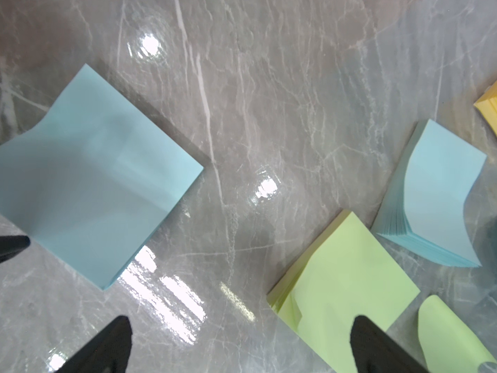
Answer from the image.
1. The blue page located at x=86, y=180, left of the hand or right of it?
left
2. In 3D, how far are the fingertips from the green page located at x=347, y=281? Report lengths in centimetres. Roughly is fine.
9
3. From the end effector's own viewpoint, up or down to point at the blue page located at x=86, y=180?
up
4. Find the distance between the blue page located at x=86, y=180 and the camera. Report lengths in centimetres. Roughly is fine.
12
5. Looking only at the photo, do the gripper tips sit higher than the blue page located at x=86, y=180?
no
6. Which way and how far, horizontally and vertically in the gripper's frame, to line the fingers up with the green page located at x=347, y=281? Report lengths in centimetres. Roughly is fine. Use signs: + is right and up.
[7, -3]
